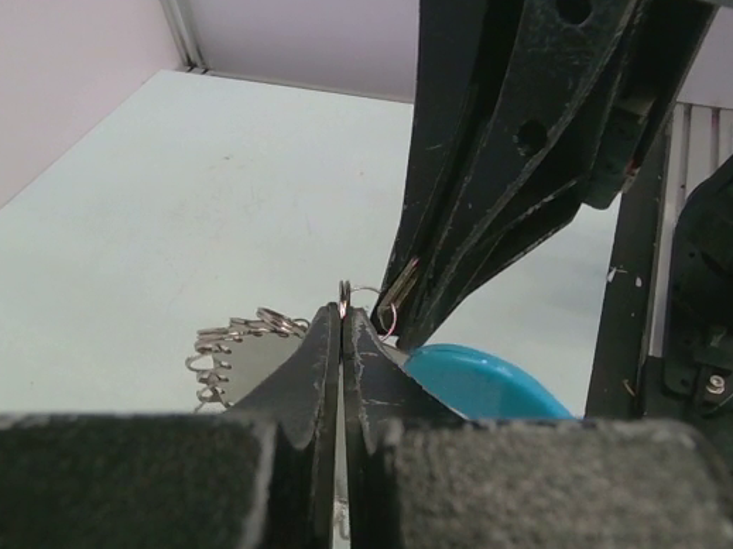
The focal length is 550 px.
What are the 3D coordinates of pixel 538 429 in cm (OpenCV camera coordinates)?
(1.1, 1.0, 3.5)

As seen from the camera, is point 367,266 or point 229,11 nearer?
point 367,266

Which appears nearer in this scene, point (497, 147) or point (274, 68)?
point (497, 147)

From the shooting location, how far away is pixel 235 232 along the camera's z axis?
2.005 feet

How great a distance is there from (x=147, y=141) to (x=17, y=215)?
0.614 ft

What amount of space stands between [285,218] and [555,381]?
32.8cm

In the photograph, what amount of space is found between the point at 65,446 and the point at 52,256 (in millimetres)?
672

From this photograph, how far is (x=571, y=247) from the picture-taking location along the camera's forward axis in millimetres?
554

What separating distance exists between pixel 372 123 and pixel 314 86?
167 millimetres

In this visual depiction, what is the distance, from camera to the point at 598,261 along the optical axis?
54.1 centimetres

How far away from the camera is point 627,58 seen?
13.9 centimetres

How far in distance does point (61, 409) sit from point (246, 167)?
34.5cm

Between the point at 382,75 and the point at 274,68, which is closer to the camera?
the point at 382,75

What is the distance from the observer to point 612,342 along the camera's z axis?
0.487 meters

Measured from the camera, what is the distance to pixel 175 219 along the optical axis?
2.074 ft

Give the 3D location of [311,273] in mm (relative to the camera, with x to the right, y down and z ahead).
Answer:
(-56, -2, 562)

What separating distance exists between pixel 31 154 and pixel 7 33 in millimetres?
149

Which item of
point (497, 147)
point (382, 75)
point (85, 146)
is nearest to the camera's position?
point (497, 147)

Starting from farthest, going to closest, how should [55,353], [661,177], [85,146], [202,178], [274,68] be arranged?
1. [274,68]
2. [85,146]
3. [202,178]
4. [661,177]
5. [55,353]

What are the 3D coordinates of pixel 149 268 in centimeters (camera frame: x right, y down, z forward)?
(-23.5, -0.6, 58.7)

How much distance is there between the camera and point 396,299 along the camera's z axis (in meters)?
0.178

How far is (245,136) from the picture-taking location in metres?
0.725

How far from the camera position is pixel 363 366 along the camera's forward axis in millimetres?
102
